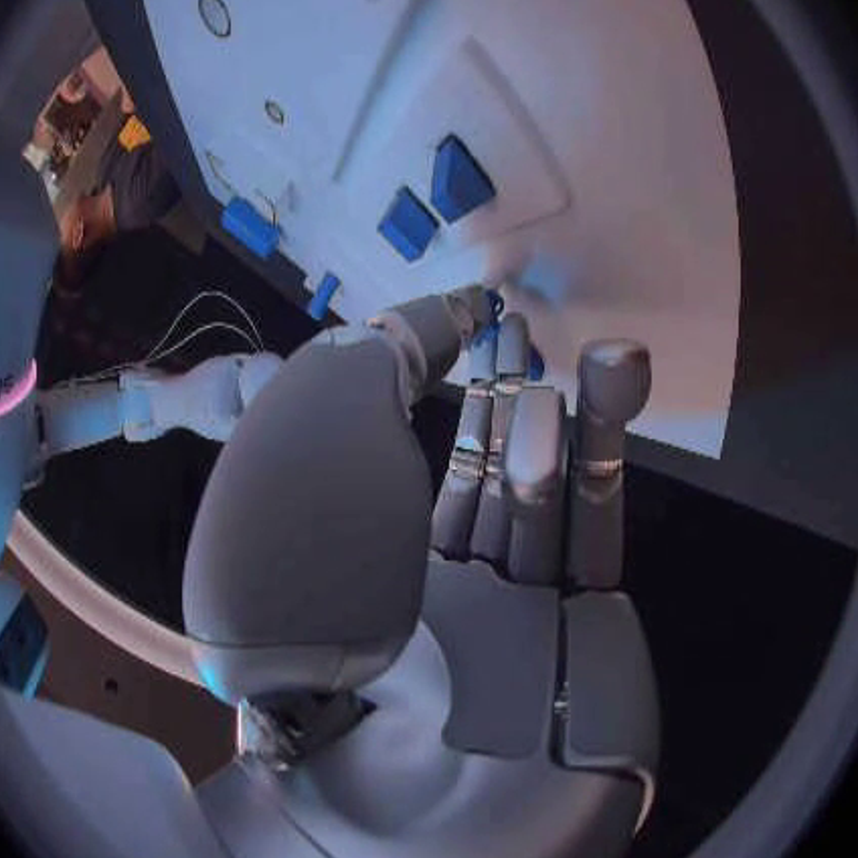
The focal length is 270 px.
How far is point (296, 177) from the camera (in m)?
0.151
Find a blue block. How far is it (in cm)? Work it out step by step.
Position in the image: (460, 185)
Endpoints: (436, 158), (474, 208)
Span in the image = sqrt((474 - 436)^2 + (208 - 158)^2) = 63 px
True span: about 1.9 cm
Distance from the camera = focal length * true span / span in the image = 270 * 1.9 / 63 = 8.1 cm
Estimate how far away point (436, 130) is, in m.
0.078
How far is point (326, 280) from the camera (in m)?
0.242
